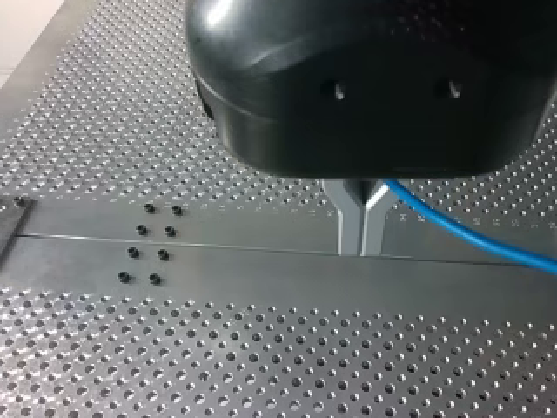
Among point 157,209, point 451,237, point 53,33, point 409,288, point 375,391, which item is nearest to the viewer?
point 375,391

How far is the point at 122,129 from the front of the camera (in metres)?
0.687

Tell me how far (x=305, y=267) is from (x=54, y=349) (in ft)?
0.789

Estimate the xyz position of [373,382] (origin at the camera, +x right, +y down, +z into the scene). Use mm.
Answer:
(82, 150, 450)

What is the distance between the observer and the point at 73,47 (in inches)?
31.90

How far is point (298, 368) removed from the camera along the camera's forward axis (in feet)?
1.518

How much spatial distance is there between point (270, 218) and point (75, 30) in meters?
0.486

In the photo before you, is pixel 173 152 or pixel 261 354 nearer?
pixel 261 354

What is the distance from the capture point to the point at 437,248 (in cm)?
54.3

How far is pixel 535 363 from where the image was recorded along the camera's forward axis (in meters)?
0.454

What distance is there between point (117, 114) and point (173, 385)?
389 mm

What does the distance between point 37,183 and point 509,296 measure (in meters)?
0.527

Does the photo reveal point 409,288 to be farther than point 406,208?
No

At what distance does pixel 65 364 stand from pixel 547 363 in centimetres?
42.7

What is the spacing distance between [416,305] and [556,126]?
1.120ft

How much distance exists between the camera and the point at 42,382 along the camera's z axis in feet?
1.537

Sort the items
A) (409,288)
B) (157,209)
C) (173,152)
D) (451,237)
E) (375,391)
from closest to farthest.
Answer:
1. (375,391)
2. (409,288)
3. (451,237)
4. (157,209)
5. (173,152)

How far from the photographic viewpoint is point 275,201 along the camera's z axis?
1.956 ft

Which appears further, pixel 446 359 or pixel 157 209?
pixel 157 209

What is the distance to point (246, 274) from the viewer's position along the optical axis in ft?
1.744

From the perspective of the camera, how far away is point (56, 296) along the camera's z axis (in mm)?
525

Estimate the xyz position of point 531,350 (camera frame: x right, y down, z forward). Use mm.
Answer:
(229, 129, 462)

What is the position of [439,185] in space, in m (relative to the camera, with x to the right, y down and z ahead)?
(0.186, -0.027, 0.602)
